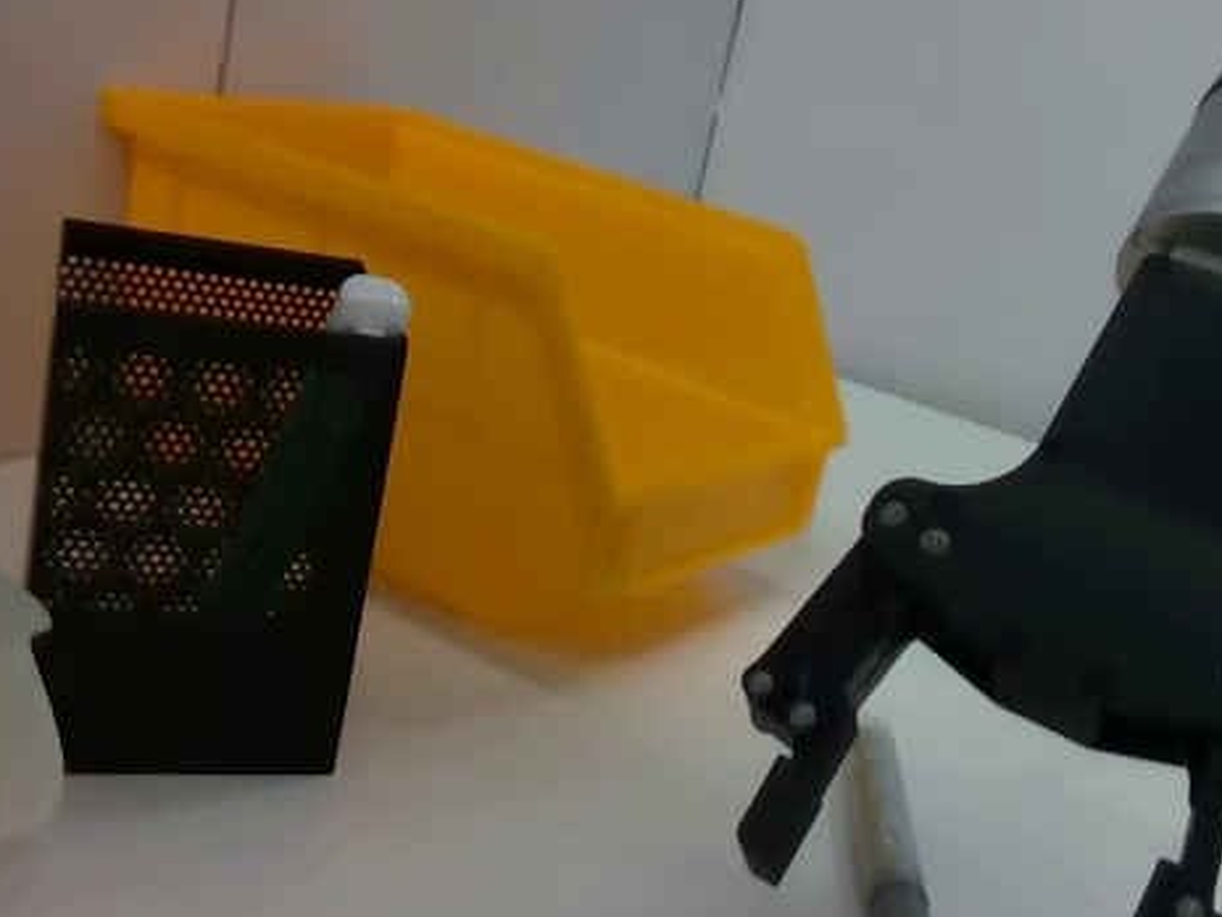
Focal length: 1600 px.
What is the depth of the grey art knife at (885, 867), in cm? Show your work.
True size: about 1.5 cm
Edge pixels: (855, 874), (917, 861)
Size in the image = sqrt((917 - 855)^2 + (874 - 861)^2) = 63 px
Distance = focal length * true size / size in the image = 1600 * 1.5 / 63 = 38.1 cm
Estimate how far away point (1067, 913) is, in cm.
40.1
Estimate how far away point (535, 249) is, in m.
0.430
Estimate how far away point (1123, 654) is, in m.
0.286
